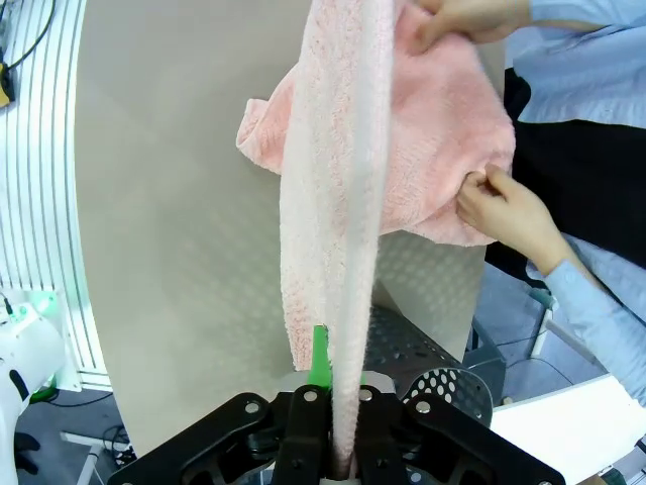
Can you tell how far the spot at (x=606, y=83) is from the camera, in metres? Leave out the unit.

0.305

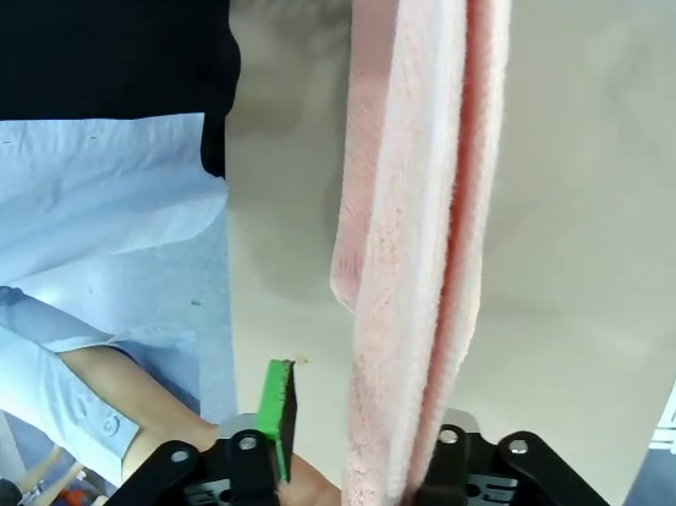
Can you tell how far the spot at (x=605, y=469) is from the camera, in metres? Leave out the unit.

0.483

